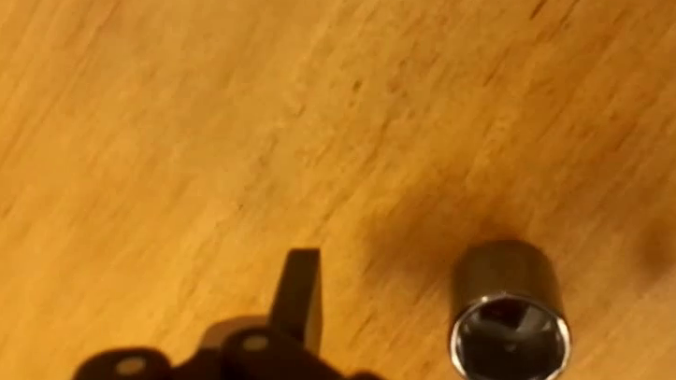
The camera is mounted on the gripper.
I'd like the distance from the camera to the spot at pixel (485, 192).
0.168 meters.
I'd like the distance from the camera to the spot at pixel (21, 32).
0.177 meters.
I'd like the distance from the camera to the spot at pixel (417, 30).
0.158 meters.
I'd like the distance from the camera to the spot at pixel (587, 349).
0.176 meters.
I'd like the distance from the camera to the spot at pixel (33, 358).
0.211 meters.
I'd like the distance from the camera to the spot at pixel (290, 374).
0.106 meters.
